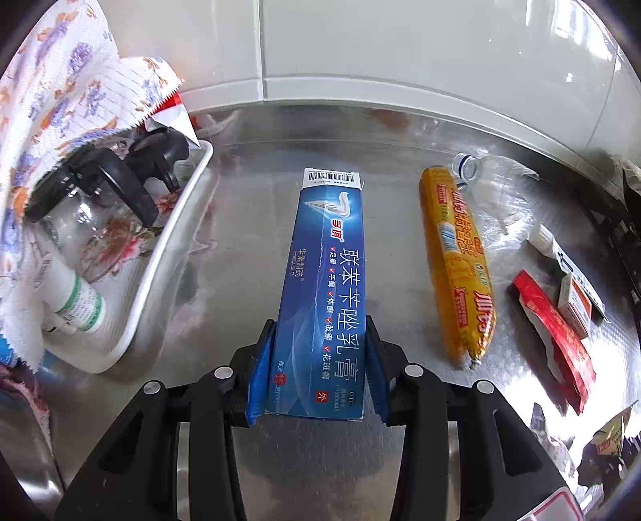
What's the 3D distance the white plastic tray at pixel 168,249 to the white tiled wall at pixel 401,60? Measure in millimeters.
298
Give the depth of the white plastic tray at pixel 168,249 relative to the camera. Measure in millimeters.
171
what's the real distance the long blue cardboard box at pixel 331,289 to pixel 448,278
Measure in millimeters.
90
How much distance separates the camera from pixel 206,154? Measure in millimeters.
214
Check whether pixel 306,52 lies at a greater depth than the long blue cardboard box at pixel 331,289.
yes
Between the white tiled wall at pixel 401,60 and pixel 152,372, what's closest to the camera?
pixel 152,372
